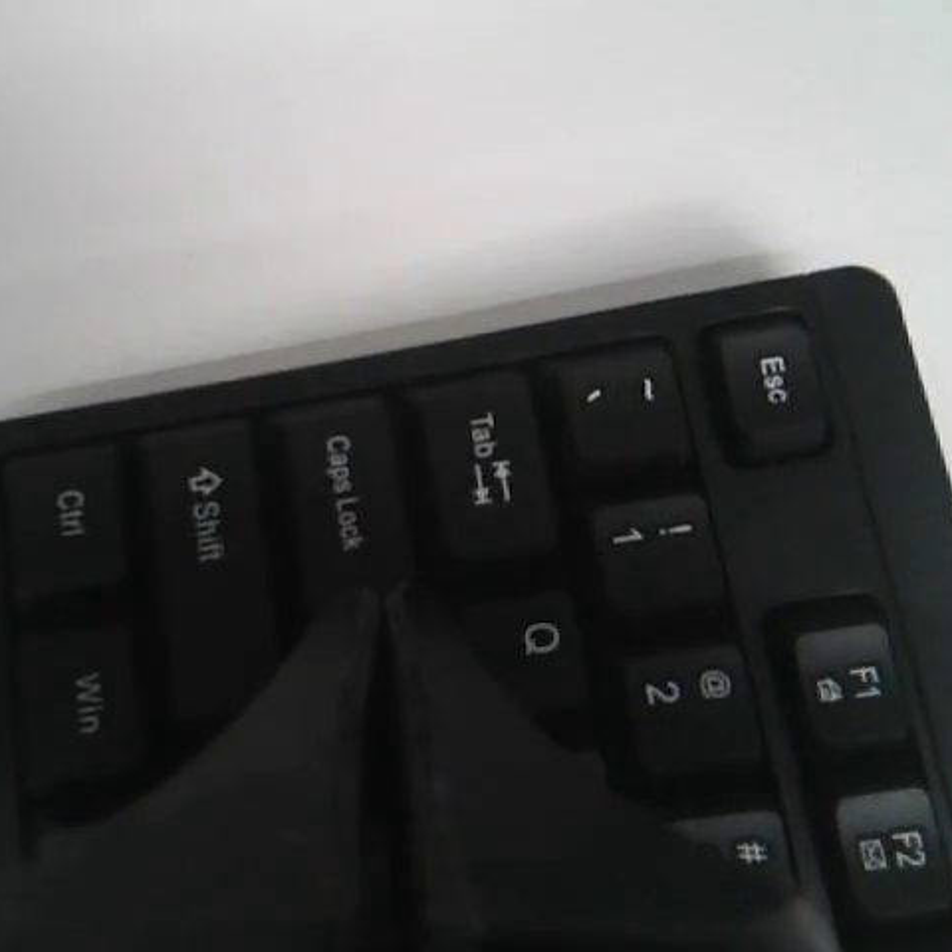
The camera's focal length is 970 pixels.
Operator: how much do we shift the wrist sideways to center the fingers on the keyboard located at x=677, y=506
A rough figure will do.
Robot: 4 centimeters right
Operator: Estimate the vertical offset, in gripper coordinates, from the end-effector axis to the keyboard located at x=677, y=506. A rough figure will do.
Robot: 2 centimeters up
